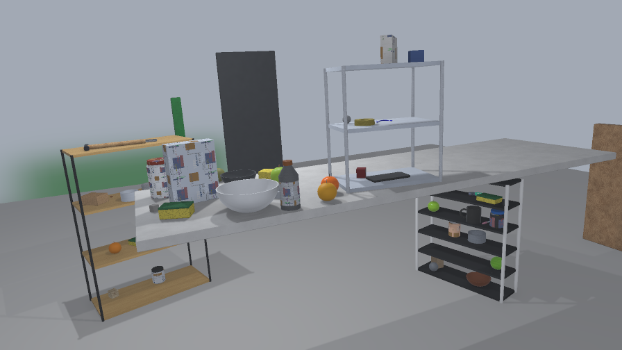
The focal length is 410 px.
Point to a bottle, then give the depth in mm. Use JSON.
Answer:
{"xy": [289, 187], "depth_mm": 1240}

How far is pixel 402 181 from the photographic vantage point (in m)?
1.469

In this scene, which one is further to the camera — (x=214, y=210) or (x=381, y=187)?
(x=381, y=187)

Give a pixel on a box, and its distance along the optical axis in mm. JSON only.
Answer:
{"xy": [388, 49], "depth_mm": 1365}

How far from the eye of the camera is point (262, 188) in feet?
4.495

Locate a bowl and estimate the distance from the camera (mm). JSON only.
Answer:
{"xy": [237, 174], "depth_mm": 1657}

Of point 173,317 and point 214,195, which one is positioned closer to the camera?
point 214,195

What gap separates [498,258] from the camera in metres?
2.293

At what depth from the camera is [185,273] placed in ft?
9.104

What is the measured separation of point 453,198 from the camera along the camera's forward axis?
7.730 feet

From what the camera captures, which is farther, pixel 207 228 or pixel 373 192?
pixel 373 192

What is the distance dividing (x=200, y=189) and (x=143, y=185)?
4.077ft

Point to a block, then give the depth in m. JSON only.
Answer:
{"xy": [416, 55], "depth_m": 1.401}

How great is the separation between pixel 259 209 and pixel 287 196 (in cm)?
9.4

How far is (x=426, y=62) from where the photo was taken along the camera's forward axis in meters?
1.386

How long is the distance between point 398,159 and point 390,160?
4.6 centimetres

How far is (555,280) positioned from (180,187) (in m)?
2.241

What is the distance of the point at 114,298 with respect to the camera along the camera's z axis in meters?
2.496

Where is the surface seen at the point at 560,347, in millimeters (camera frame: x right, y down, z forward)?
(1128, 780, 1858)

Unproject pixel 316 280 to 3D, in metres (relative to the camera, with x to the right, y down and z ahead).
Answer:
(0.037, 0.668, 2.612)

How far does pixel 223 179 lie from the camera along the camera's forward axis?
5.083 feet
